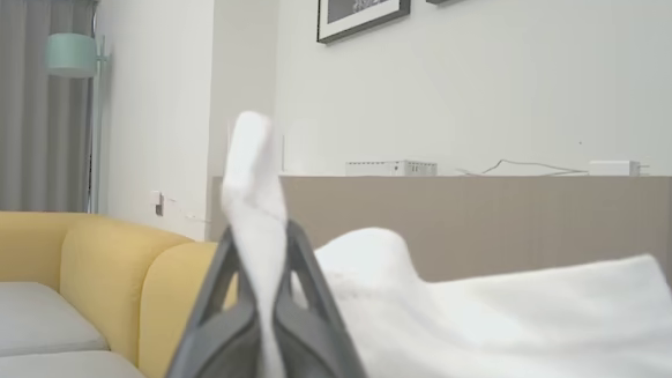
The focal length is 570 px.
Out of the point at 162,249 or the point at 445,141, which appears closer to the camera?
the point at 445,141

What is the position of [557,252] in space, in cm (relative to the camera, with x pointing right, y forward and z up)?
(34.8, 94.8, -10.1)

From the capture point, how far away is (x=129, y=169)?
2.792 meters

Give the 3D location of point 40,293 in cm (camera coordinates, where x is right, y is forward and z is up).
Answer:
(-130.1, 234.4, -46.2)

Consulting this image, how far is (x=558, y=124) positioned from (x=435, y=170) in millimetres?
323

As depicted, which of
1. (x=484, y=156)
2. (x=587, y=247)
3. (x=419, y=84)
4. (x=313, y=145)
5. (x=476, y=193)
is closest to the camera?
(x=587, y=247)

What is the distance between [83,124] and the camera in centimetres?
354.0

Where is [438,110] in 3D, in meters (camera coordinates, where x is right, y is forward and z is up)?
(0.261, 1.516, 0.205)

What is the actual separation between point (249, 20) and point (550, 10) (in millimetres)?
1183

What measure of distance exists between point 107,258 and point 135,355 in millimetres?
418

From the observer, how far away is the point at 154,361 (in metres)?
1.486

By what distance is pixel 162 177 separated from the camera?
241.6 centimetres

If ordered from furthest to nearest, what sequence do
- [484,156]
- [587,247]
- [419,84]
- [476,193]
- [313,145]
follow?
[313,145], [419,84], [484,156], [476,193], [587,247]

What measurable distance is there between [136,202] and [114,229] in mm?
552

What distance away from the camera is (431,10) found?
61.21 inches

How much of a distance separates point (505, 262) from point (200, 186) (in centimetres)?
133.2

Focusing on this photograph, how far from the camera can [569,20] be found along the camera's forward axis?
123.7 centimetres

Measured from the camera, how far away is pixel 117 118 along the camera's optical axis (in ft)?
10.027

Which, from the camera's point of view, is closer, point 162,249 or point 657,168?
point 657,168

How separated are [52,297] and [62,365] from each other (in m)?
1.033

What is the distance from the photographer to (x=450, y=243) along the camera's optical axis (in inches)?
44.38

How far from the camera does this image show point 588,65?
3.935 ft
